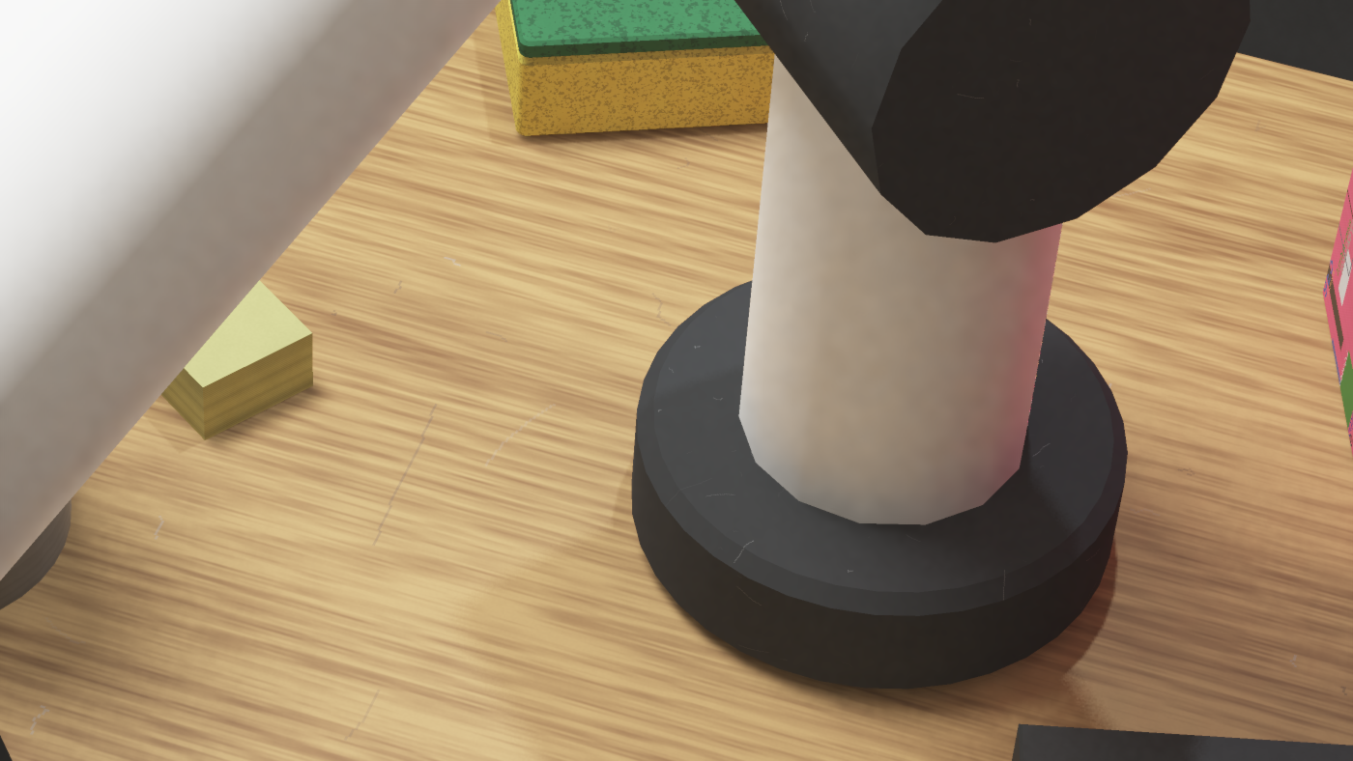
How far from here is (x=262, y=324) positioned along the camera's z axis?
3.366ft

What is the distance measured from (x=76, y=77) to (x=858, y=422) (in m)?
0.35

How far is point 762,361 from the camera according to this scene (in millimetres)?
958

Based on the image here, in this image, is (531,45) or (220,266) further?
(531,45)

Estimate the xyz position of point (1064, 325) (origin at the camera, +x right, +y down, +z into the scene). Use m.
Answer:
(0.104, -0.015, 1.071)

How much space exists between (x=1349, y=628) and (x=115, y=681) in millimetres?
307

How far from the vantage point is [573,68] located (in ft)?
3.59

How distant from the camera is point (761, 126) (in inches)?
44.11

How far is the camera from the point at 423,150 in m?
1.10

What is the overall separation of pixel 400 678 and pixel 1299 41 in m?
0.72

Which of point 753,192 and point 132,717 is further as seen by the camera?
point 753,192

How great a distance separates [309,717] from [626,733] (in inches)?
3.01

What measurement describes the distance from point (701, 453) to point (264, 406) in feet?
0.41

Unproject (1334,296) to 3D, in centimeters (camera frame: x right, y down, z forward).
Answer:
(17.7, -2.2, 107.0)

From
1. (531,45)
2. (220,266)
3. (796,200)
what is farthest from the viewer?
(531,45)

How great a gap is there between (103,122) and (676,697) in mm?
372

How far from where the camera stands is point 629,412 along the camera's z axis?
1039mm

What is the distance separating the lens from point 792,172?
0.91m

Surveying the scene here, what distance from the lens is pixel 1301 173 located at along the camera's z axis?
1.12 meters

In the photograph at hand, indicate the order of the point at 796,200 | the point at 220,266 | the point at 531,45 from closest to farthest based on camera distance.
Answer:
the point at 220,266 → the point at 796,200 → the point at 531,45

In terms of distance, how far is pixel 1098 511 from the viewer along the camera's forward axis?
977mm

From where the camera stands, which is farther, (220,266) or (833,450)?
(833,450)

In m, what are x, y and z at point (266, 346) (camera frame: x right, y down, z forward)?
(-0.105, -0.009, 1.021)
